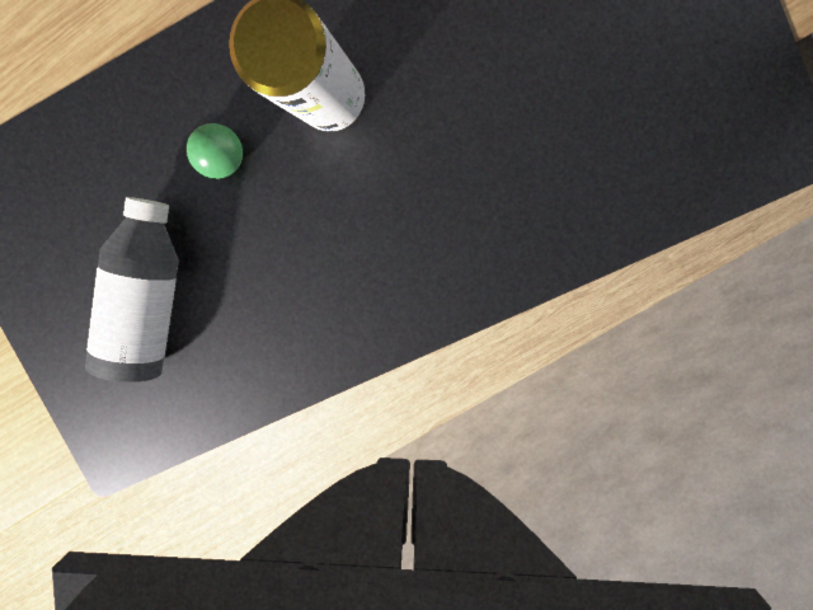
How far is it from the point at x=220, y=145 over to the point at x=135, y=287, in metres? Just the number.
0.121
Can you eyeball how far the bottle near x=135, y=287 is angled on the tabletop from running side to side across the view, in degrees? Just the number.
78
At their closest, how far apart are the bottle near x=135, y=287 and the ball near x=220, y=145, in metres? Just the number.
0.035
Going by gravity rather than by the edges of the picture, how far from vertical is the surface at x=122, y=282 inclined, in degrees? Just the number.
80
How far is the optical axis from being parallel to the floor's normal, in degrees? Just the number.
10
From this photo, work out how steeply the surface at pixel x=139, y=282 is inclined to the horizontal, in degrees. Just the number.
33
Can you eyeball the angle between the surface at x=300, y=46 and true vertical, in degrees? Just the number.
90
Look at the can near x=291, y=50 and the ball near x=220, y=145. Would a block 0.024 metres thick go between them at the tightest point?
yes
